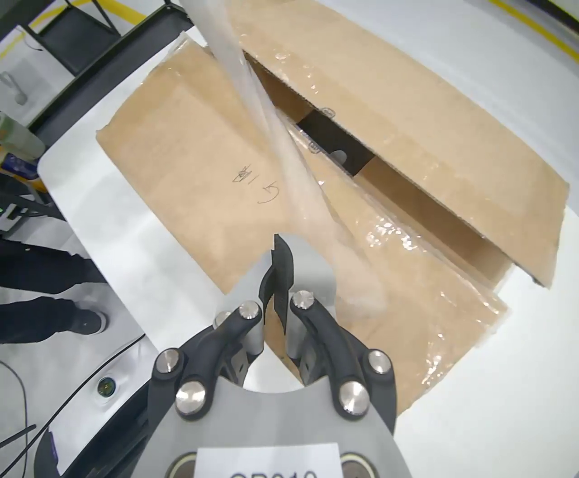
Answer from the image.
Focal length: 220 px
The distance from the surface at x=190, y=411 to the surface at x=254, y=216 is 11.2 cm.
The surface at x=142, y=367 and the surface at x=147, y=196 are 59.4 cm apart.
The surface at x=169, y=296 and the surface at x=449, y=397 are 39.7 cm apart.
